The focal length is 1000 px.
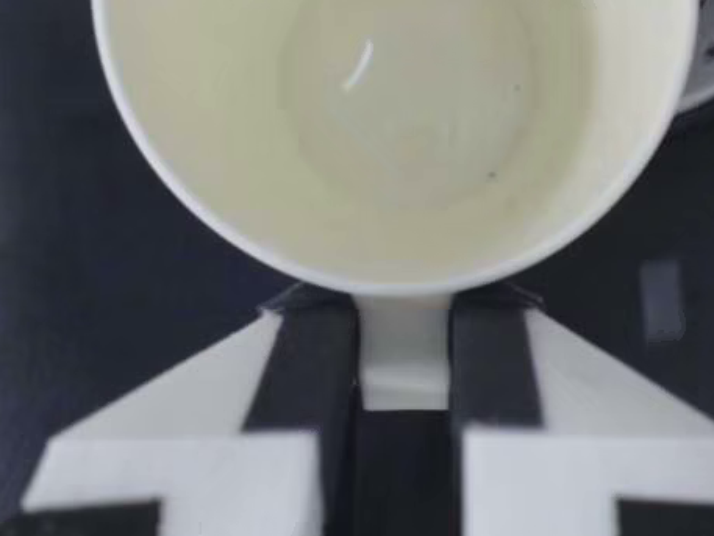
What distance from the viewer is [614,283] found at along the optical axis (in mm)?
255

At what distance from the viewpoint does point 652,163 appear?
0.843 feet

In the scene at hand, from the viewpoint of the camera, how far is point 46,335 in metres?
0.27

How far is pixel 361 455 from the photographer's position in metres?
0.26

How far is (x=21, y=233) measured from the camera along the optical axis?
272 mm

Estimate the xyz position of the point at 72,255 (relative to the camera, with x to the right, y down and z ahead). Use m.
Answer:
(-0.076, -0.003, 0.270)

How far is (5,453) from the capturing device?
26.8 centimetres

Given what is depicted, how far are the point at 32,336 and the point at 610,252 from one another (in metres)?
0.15

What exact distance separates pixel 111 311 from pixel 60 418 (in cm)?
3.1

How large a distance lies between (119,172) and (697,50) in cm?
15.1

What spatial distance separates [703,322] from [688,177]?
38 millimetres

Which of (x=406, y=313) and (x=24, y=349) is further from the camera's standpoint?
(x=24, y=349)

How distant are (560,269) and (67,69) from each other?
0.469ft

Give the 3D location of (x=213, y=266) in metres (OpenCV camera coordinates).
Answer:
(-0.038, 0.000, 0.266)

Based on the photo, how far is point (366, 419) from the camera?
255 mm

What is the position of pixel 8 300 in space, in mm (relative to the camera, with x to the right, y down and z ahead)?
(-94, 9, 271)

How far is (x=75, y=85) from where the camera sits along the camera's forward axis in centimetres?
27.4

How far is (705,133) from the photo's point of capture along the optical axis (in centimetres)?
25.6

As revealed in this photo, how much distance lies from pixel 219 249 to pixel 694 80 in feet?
0.41

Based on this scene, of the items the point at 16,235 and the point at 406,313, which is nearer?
the point at 406,313
